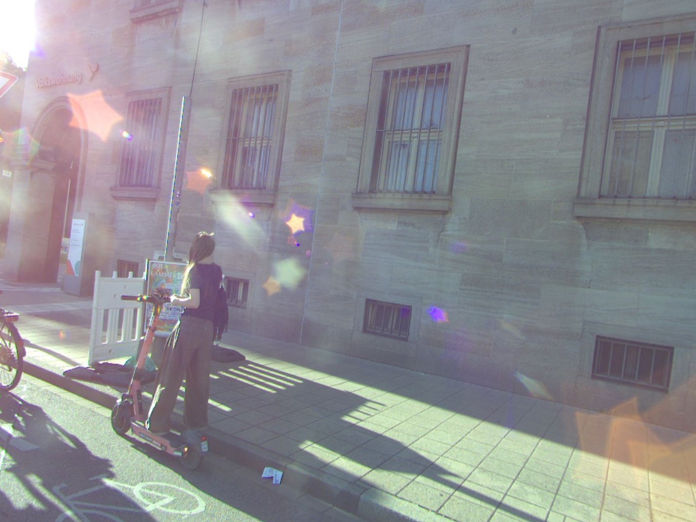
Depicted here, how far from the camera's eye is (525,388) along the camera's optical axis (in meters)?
6.37

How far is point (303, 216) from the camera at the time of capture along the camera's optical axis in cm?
857

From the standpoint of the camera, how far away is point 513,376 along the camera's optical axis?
650 centimetres

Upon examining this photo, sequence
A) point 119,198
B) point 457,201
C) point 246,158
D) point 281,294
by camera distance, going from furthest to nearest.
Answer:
point 119,198, point 246,158, point 281,294, point 457,201

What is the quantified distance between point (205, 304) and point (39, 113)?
42.8ft

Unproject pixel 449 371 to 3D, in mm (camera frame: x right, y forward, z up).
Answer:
(1473, 6959, -1550)

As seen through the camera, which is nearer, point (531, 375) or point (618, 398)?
point (618, 398)

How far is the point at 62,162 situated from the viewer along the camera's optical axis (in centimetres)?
1450

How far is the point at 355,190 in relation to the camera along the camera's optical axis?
8007 millimetres

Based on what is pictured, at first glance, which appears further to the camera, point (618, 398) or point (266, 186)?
point (266, 186)

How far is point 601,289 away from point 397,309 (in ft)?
9.74

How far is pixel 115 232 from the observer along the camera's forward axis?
11.3m

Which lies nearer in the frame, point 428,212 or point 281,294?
point 428,212

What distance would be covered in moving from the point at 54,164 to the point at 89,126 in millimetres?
2786

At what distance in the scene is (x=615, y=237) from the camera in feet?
19.8

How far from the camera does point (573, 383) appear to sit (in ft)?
20.0

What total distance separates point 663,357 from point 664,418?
692 millimetres

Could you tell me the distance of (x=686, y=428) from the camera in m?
5.45

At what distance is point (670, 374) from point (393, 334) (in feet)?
12.0

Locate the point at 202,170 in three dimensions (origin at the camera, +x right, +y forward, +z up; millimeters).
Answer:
(-3027, 9994, 1807)

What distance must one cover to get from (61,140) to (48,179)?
115 cm

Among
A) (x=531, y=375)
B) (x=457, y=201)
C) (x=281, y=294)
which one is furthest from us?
(x=281, y=294)

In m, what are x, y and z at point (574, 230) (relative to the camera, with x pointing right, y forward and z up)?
(2.95, 6.30, 0.37)
